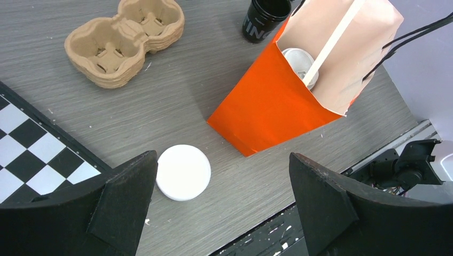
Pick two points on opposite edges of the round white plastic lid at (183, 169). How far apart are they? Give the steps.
Actual size ≈ 9.4 cm
Edges: (180, 201), (186, 144)
Apparent size = sqrt((186 - 180)^2 + (201 - 144)^2) = 57 px
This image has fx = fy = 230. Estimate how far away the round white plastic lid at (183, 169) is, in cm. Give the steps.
Depth = focal length * actual size / apparent size = 230 * 9.4 / 57 = 37.9 cm
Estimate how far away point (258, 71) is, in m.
0.273
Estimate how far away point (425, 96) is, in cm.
67.5
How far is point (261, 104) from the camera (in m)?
0.315
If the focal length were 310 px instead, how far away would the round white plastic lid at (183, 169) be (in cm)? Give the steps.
Depth = focal length * actual size / apparent size = 310 * 9.4 / 57 = 51.1 cm
